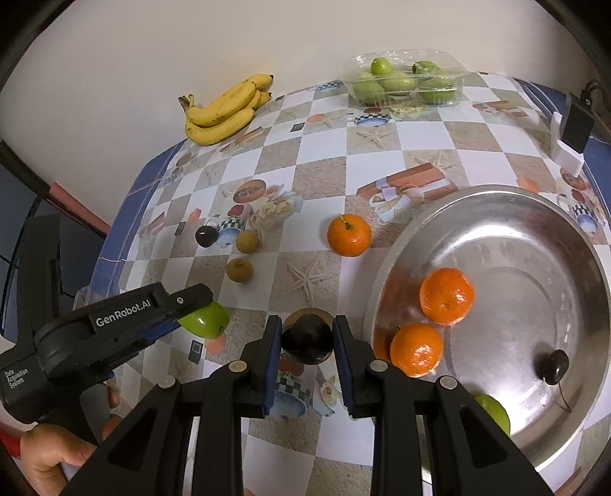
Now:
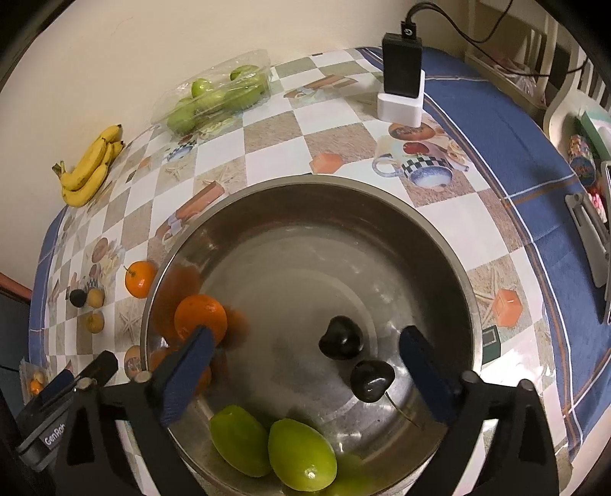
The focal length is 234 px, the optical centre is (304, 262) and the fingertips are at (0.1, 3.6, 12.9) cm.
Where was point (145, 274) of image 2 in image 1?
[365, 232]
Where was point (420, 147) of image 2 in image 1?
[580, 196]
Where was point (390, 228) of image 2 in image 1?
[576, 255]
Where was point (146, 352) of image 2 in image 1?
[374, 320]
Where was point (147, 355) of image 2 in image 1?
[374, 324]
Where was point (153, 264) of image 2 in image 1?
[366, 222]
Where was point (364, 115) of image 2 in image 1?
[542, 151]
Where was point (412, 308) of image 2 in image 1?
[578, 317]
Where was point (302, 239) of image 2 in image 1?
[518, 243]
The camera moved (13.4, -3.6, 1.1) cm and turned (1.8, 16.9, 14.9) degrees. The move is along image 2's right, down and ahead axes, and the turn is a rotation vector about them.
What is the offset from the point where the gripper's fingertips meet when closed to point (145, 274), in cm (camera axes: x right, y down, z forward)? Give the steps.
Same point in image 1: (365, 232)
Lens distortion: too large to triangulate
Depth by eye ≈ 18.1 cm
Right of the camera ≈ -14.7 cm
Down from the camera ≈ 1.2 cm
Offset = (right, down, depth) - fingertips = (-14.7, 1.2, 18.1) - (0.1, 3.6, 12.9) = (-14.8, -2.4, 5.2) cm
Between the fingers? no
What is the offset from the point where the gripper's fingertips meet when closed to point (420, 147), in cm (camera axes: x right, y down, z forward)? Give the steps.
Same point in image 1: (580, 196)
Lens distortion: too large to triangulate
Depth by eye ≈ 18.8 cm
Right of the camera ≈ 11.3 cm
Down from the camera ≈ -11.2 cm
Offset = (right, down, depth) - fingertips = (11.3, -11.2, 18.8) - (0.1, 3.6, 12.9) = (11.2, -14.8, 5.9) cm
Between the fingers? no
